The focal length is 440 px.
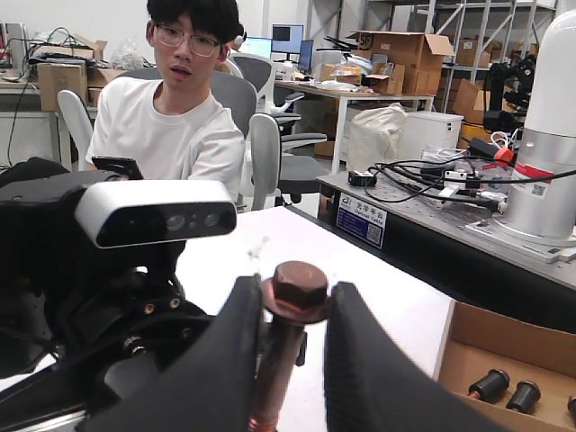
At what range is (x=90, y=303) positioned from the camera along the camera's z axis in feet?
0.701

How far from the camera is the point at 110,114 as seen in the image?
1066 millimetres

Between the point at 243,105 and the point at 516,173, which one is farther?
the point at 243,105

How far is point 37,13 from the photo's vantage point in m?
2.964

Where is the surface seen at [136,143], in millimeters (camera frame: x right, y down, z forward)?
(-371, -122, 1034)

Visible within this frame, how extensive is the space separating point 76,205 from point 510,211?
2.004ft

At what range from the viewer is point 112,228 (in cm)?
18.5

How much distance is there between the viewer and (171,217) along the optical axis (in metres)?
0.199

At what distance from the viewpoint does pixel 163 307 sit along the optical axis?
8.18 inches

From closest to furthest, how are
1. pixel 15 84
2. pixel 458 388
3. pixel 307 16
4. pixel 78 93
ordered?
pixel 458 388, pixel 78 93, pixel 15 84, pixel 307 16

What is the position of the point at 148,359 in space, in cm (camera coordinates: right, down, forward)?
(-5.9, 6.7, 18.0)

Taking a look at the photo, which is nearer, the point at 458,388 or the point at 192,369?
the point at 192,369

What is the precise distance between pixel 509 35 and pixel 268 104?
3.257 m

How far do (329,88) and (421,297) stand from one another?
9.423 feet

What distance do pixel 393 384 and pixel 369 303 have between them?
498 millimetres

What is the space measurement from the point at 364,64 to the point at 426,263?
2.887 m

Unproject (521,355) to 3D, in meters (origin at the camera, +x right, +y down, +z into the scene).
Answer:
(0.243, 0.170, 0.469)

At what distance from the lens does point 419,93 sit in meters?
3.459

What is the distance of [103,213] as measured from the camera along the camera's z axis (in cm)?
18.2

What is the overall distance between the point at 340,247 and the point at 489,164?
1.074ft

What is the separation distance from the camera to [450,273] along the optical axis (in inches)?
25.89

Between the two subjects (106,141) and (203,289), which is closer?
(203,289)

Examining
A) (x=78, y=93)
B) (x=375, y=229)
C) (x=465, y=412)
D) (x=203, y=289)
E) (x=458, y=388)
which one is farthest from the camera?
(x=78, y=93)
